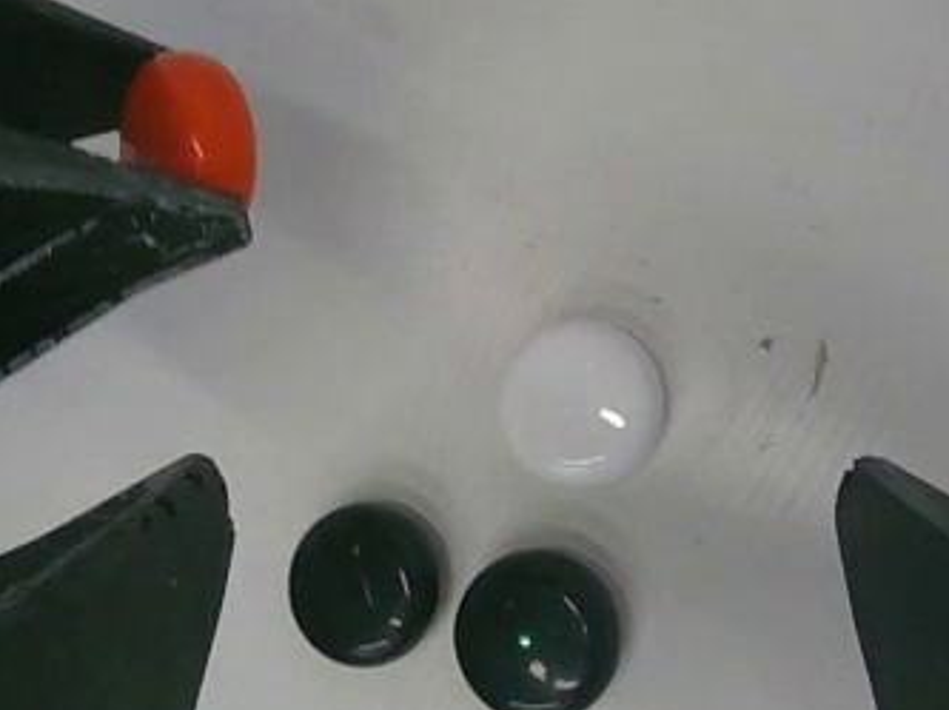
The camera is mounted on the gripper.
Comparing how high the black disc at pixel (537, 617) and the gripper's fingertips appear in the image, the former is lower.
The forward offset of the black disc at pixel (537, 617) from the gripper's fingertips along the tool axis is 5.8 centimetres.
